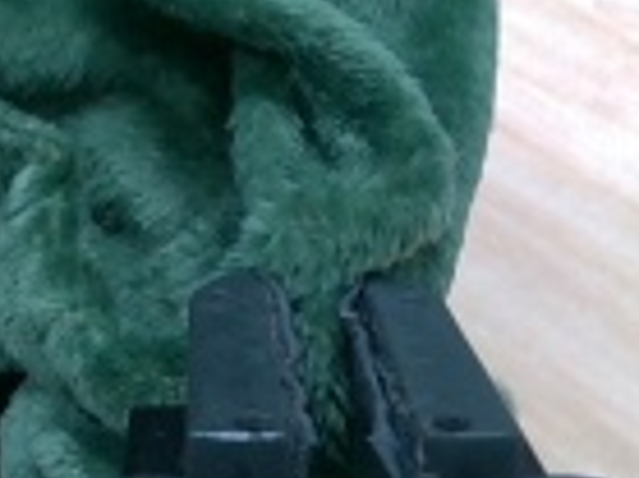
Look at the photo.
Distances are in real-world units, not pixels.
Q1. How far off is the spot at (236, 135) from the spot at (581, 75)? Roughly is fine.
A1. About 21 cm.

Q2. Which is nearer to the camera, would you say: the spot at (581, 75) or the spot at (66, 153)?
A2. The spot at (66, 153) is closer.

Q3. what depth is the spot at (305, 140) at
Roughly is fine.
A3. Somewhere near 12 cm.

